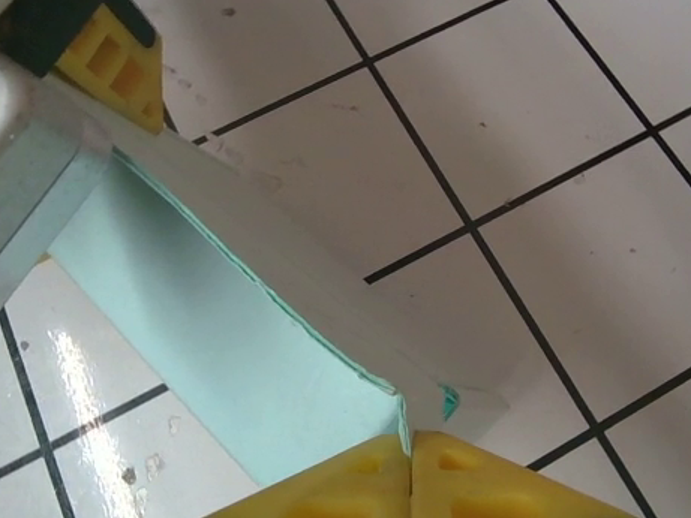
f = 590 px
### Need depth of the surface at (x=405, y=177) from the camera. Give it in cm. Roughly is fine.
The depth is 27 cm.

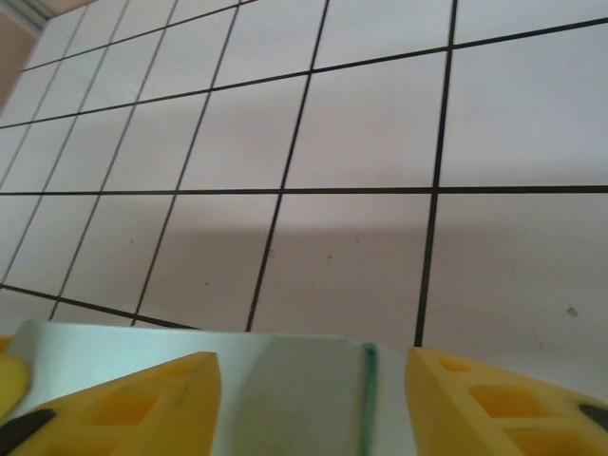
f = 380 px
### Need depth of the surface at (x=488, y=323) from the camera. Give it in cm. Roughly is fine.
The depth is 17 cm.

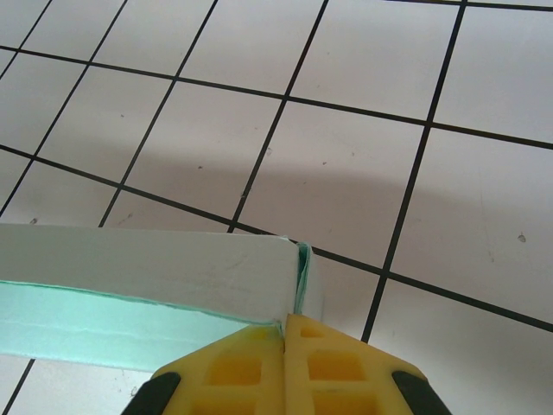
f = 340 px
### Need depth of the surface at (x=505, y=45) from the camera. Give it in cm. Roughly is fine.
The depth is 22 cm.

